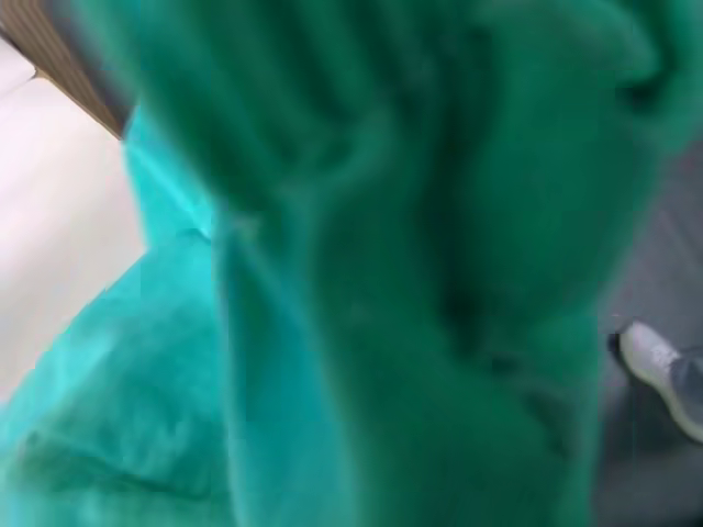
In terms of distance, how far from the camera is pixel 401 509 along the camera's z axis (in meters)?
0.08

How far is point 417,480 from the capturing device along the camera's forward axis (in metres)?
0.08

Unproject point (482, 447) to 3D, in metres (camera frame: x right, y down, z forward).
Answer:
(0.028, 0.038, 0.089)

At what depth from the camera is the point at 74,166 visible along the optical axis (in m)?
0.40

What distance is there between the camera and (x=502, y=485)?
90mm

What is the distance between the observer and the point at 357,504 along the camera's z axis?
0.268 feet

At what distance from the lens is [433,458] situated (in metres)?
0.09

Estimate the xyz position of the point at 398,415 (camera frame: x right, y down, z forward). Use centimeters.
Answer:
(1.1, 3.2, 9.1)

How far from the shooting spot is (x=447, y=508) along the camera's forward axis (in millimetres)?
80

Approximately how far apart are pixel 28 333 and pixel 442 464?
0.34 metres

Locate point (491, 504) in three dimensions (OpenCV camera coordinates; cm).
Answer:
(2.8, 4.7, 8.3)

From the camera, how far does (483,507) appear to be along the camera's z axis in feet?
0.27

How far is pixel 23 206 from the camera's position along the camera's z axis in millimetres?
372
